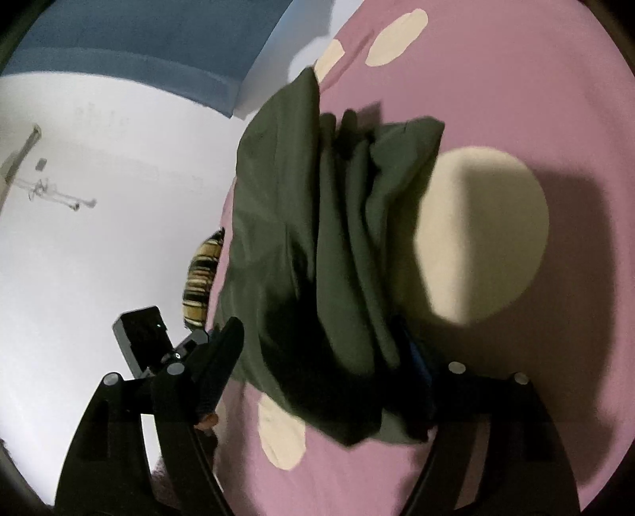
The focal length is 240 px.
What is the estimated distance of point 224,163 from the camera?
1.145m

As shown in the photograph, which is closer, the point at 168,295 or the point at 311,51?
the point at 311,51

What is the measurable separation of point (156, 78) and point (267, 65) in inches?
15.02

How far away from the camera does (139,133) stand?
874mm

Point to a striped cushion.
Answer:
(203,278)

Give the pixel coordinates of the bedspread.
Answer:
(516,99)

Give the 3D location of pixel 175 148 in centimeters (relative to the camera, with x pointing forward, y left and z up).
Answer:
(101.8, 74.1, 56.8)

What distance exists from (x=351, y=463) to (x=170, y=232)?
1.408 meters

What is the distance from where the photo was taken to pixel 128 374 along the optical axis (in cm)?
90.5

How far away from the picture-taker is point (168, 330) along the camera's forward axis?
3.612ft

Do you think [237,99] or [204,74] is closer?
[204,74]

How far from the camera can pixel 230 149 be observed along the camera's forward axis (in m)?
1.042

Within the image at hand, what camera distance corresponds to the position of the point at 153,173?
1.157 meters

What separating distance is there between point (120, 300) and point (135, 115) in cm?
93.5

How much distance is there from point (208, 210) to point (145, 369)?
48.34 inches

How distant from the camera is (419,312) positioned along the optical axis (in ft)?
0.337

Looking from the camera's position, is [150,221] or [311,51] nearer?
[311,51]

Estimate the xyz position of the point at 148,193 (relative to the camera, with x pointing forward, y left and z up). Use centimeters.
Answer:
(113.2, 98.4, 37.3)

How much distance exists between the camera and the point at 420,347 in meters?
0.084
